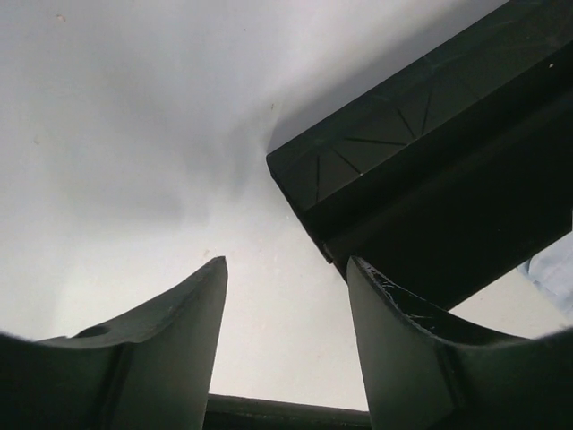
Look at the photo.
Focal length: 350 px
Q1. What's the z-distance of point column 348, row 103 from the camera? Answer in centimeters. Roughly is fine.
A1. 16

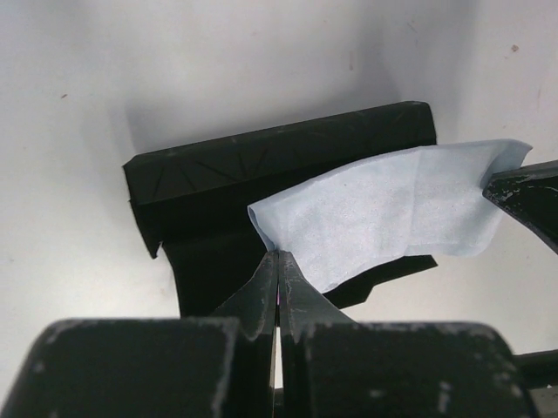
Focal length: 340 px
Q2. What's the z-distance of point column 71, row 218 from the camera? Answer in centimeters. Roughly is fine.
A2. 19

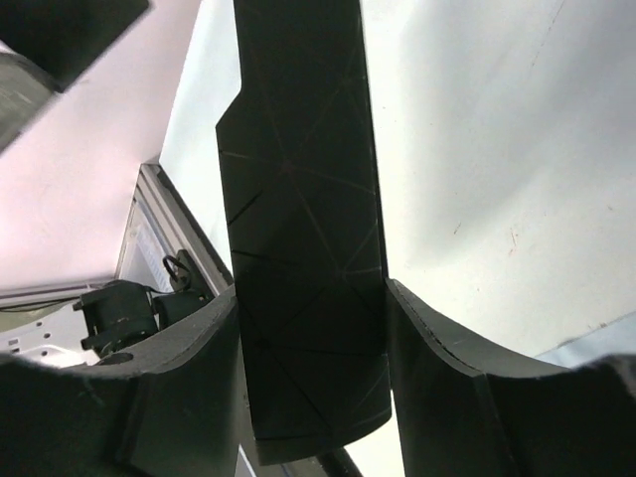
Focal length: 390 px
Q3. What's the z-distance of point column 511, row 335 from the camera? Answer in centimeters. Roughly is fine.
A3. 26

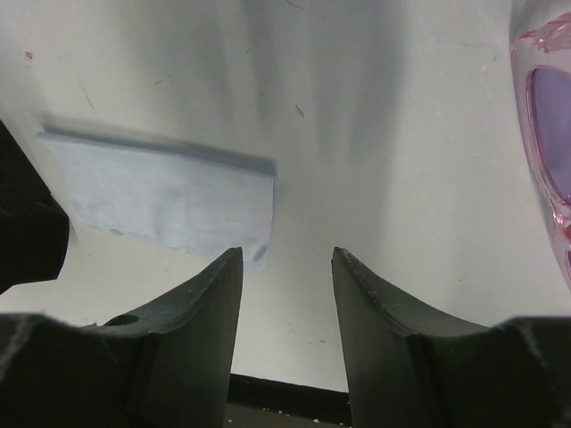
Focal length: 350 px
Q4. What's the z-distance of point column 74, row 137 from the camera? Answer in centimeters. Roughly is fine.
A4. 20

